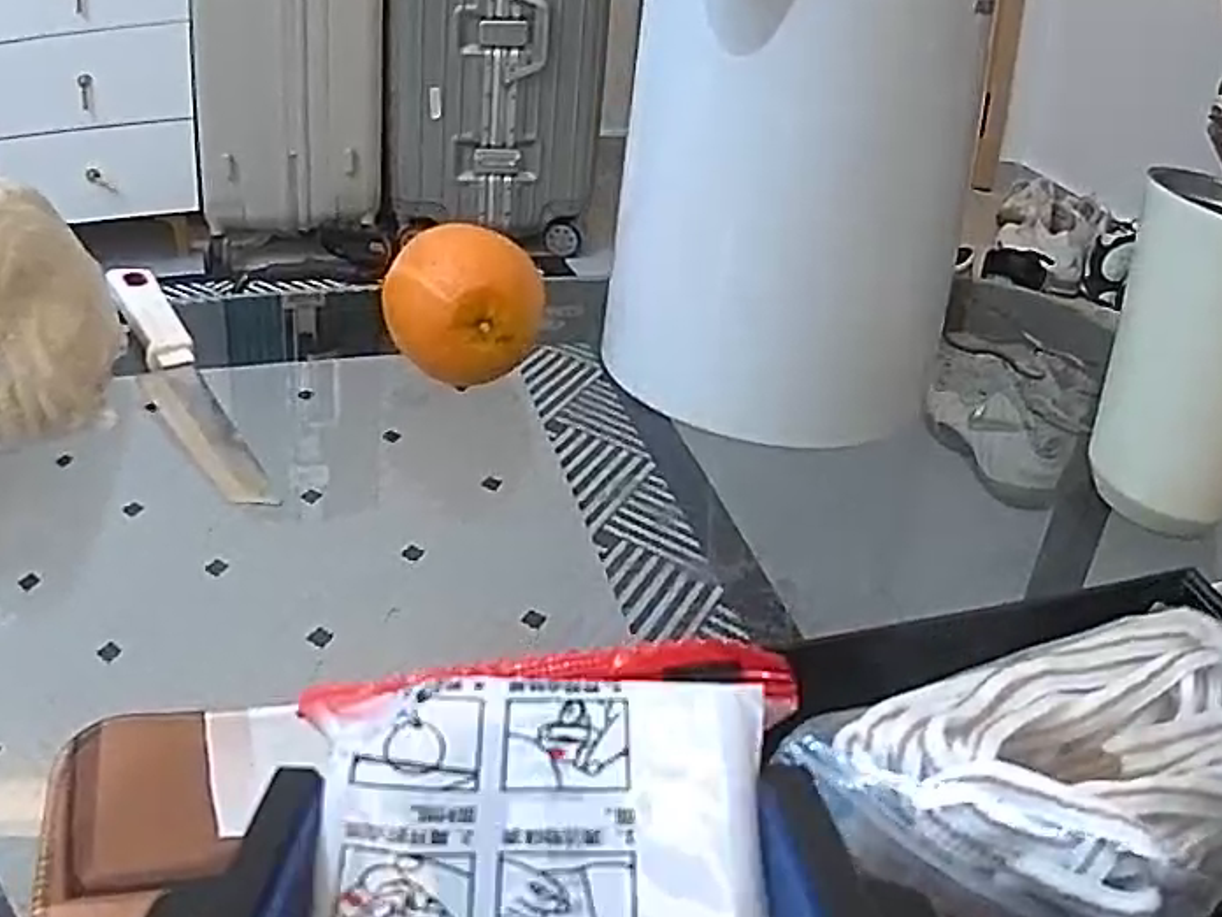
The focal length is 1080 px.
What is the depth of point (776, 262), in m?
0.379
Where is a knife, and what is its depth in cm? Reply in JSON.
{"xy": [201, 417], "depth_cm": 39.9}
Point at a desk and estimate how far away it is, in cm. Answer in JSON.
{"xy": [236, 612], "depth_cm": 30.6}
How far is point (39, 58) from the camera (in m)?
1.420
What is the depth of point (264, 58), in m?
1.496
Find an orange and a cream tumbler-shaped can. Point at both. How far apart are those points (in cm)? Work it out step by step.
Orange: at (466, 310), depth ≈ 39.6 cm
Cream tumbler-shaped can: at (1210, 350), depth ≈ 32.7 cm
Offset in the image plane ≈ 26.6 cm
Depth offset = 39.6 − 32.7 = 6.9 cm
Straight-line distance = √(offset in the image plane² + depth offset²) = √(26.6² + 6.9²) = 27.5 cm
